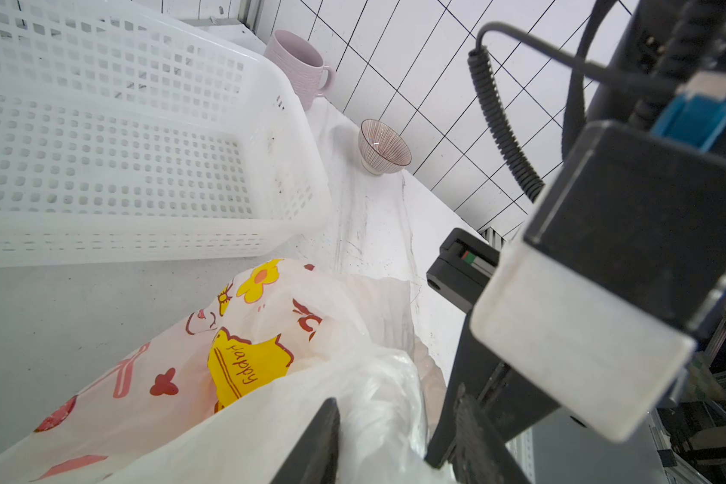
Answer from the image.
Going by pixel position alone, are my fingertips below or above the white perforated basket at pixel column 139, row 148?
Below.

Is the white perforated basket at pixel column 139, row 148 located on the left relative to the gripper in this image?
Yes

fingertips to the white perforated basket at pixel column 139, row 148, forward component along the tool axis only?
About 27.7 cm.

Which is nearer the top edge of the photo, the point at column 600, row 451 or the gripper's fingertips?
The gripper's fingertips.

